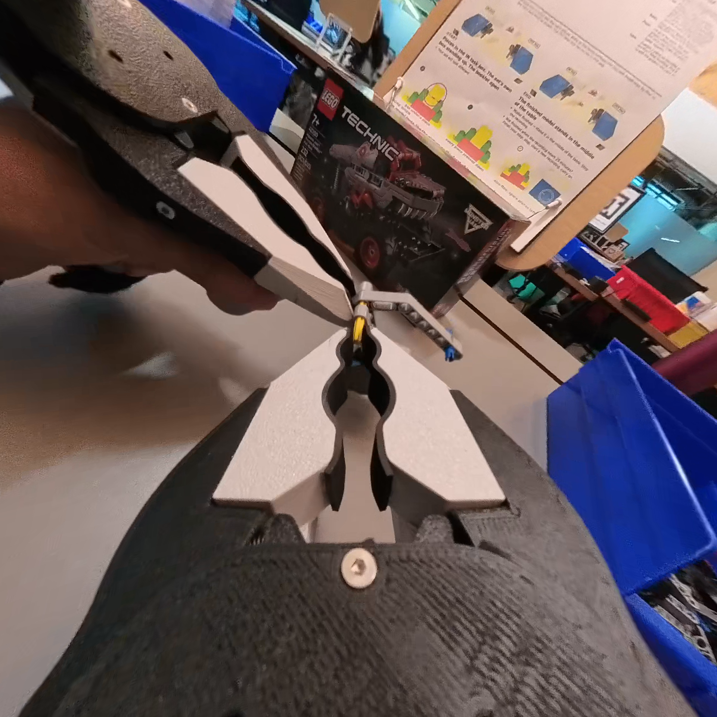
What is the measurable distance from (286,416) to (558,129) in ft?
1.630

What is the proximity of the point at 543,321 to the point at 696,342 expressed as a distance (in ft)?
5.004

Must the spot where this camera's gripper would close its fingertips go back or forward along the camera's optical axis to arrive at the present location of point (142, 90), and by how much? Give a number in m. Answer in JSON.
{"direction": "back", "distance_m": 0.054}

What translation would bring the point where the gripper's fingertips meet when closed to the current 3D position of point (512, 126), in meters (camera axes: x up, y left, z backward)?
(0.282, -0.197, -0.232)

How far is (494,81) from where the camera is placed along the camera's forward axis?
38.6cm

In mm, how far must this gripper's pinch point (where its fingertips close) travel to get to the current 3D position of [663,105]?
492

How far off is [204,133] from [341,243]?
9.99 inches

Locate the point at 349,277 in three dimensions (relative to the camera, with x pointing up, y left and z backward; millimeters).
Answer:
(44, 5, -163)

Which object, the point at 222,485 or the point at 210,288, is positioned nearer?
the point at 222,485

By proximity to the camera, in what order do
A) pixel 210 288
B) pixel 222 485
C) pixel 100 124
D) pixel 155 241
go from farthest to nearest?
1. pixel 210 288
2. pixel 155 241
3. pixel 100 124
4. pixel 222 485

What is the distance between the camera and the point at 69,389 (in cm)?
14.1

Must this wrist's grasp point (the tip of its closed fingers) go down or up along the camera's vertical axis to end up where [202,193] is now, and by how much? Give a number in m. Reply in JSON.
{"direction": "up", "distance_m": 0.044}

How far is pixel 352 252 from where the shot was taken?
1.208 feet

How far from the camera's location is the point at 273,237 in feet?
0.415

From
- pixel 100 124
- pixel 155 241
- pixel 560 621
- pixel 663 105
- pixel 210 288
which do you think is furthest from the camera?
pixel 663 105

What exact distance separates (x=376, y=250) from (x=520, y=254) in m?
0.196

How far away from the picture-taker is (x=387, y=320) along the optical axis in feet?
1.075

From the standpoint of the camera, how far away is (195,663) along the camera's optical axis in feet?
0.132

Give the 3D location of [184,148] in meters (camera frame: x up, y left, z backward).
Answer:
(0.076, 0.063, -0.109)

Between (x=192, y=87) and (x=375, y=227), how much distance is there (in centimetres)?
23.9

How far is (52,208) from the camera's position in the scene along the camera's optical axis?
10.5 cm

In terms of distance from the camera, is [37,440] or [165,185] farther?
[37,440]

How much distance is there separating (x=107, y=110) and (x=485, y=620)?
0.507 ft

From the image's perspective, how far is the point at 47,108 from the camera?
83 mm

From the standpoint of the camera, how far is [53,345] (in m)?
0.150

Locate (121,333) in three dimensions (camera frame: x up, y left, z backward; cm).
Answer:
(1.4, 13.5, -17.1)

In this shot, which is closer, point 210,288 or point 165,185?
point 165,185
